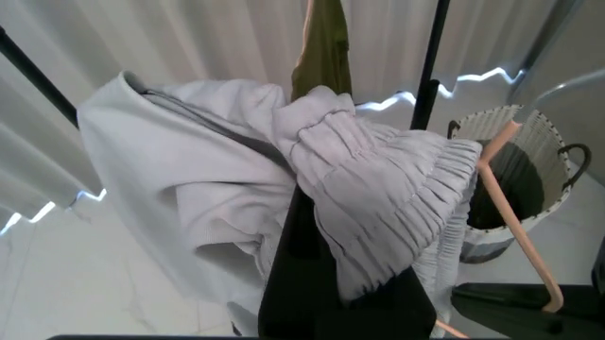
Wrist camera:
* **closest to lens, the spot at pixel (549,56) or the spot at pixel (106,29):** the spot at pixel (106,29)
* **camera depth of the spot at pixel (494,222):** 1.20 m
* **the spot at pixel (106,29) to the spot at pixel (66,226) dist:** 1.00 m
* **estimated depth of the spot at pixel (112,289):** 1.29 m
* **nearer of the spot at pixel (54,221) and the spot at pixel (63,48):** the spot at pixel (63,48)
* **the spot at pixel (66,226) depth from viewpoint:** 1.49 m
